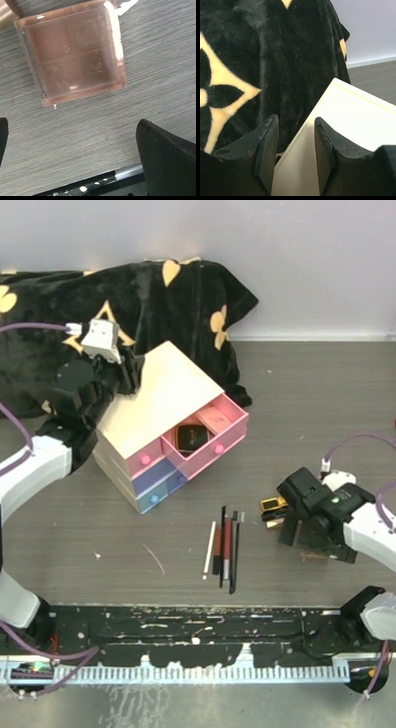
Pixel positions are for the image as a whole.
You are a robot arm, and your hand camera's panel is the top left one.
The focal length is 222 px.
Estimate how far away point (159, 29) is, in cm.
16.4
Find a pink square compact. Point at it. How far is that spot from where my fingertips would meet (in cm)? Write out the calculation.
Where the fingertips would meet: at (70, 124), depth ~ 14.9 cm
Pink square compact: at (71, 49), depth ~ 15.4 cm
Ahead = object depth - fingertip depth = 15.4 - 14.9 = 0.5 cm
Right of the fingertips ~ 0.1 cm
Down from the fingertips ~ -5.1 cm
Total distance = sqrt(ahead**2 + right**2 + down**2) = sqrt(0.5**2 + 0.1**2 + (-5.1)**2) = 5.1 cm
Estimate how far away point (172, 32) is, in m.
0.165
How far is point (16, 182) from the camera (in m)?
0.227
